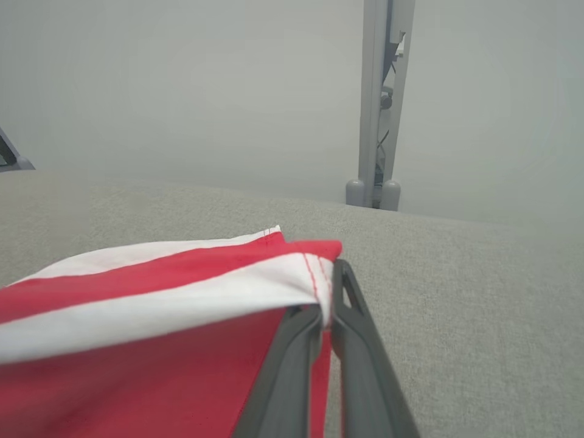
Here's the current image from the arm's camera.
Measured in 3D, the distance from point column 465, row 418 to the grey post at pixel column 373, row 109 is fifty centimetres.
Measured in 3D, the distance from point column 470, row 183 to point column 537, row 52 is twenty-three centimetres.
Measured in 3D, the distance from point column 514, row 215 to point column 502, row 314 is forty-five centimetres.
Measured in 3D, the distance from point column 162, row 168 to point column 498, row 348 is seventy-eight centimetres.
